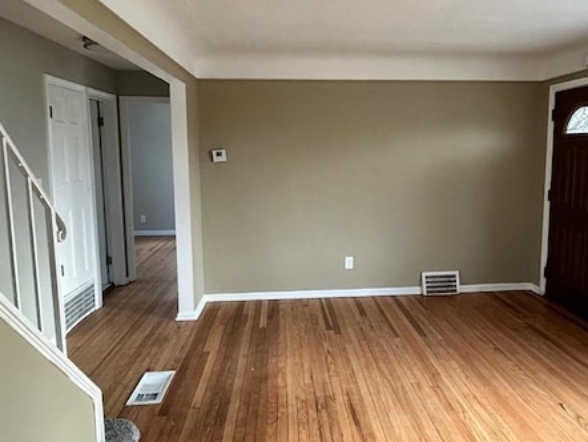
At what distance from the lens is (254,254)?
4.20m

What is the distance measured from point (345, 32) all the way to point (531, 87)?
7.29ft

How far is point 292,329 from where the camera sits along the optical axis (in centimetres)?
355

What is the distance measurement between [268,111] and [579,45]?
2754 mm

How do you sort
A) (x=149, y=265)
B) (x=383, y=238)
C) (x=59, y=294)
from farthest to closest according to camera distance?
(x=149, y=265), (x=383, y=238), (x=59, y=294)

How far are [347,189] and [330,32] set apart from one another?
5.04ft

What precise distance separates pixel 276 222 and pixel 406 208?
4.28 ft

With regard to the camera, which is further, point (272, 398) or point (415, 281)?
point (415, 281)

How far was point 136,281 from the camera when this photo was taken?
5021 mm

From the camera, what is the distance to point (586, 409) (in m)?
2.33

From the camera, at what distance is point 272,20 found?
275 centimetres

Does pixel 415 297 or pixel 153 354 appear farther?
pixel 415 297

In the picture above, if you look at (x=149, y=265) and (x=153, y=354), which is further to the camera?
(x=149, y=265)

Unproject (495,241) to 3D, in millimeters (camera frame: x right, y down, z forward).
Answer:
(2094, 211, 4208)

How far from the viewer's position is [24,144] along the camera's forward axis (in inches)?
123

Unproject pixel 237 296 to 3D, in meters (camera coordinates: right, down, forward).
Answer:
(-0.54, 0.74, 4.27)

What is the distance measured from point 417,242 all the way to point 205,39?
270 cm

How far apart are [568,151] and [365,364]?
8.79 feet

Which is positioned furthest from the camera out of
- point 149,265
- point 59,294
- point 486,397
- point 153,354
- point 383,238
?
point 149,265

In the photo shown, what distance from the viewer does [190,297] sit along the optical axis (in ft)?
12.5

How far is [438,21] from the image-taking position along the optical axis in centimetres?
271

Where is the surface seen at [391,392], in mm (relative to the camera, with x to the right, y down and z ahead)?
(610, 1048, 2600)

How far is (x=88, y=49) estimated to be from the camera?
144 inches
